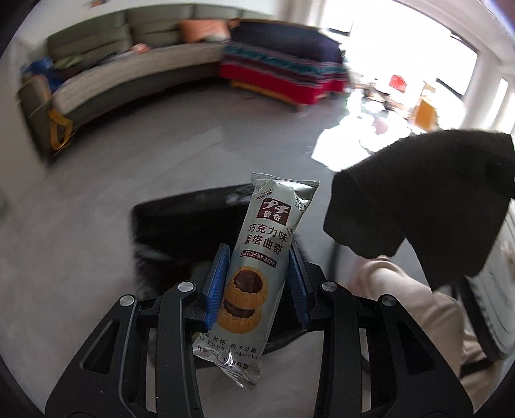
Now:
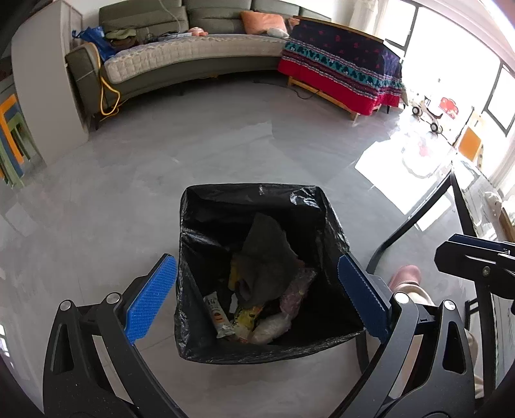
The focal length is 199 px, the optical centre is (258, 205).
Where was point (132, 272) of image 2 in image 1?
[105, 297]
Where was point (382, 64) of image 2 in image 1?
[321, 52]
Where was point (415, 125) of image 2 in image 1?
[367, 106]
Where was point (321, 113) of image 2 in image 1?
[267, 111]
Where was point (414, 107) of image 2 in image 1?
[363, 89]
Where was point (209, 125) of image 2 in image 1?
[157, 141]
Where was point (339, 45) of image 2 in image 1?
[278, 41]
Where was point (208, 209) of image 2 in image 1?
[156, 224]
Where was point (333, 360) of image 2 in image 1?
[315, 349]
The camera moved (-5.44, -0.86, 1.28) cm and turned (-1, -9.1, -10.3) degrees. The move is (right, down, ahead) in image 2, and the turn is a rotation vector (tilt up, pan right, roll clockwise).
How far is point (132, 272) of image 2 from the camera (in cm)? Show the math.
In image 1: (105, 297)
Lens distortion: too large to triangulate
Depth ≈ 45.8 cm
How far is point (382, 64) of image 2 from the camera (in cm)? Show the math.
In image 1: (321, 52)
Lens distortion: too large to triangulate
Depth ≈ 82.4 cm
